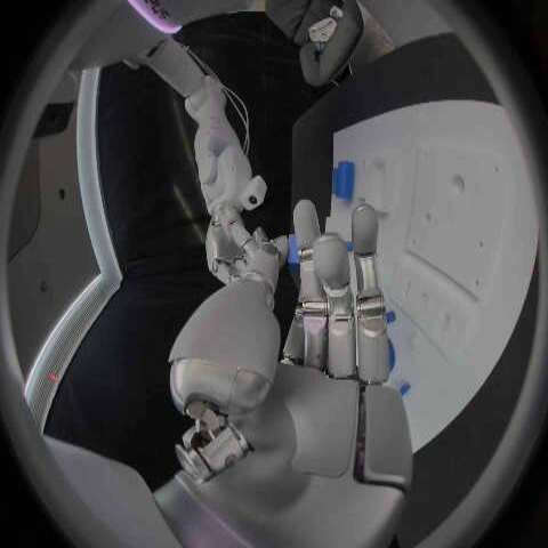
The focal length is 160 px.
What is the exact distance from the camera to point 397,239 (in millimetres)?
178

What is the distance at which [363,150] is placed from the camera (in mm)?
210

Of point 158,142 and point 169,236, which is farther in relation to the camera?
point 169,236

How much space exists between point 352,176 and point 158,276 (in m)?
1.72

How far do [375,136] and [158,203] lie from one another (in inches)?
55.09

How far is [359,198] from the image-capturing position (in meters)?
0.25

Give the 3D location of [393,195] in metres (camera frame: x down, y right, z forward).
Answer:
(-0.091, 0.170, 0.174)

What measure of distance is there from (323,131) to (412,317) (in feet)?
1.28

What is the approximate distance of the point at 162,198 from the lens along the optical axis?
3.170 feet

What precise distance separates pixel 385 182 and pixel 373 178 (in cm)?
2.5

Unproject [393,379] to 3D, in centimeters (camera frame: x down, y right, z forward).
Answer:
(14.0, 19.4, 18.7)

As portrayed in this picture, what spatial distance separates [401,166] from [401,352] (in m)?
0.22

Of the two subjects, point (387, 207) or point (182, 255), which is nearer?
point (387, 207)

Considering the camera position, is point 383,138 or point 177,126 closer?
point 383,138

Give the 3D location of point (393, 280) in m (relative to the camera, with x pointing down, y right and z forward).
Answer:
(0.007, 0.174, 0.190)

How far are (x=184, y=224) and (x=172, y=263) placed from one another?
379 mm

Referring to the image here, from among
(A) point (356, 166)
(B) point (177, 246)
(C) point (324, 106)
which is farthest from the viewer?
(B) point (177, 246)

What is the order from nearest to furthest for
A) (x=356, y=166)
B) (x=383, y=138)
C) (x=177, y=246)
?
(x=383, y=138), (x=356, y=166), (x=177, y=246)

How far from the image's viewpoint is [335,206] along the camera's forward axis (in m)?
0.33

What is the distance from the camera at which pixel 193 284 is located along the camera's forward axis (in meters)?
1.32

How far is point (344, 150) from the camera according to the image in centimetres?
26.2

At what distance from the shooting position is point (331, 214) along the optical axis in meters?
0.35

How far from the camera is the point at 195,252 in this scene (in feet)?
4.30
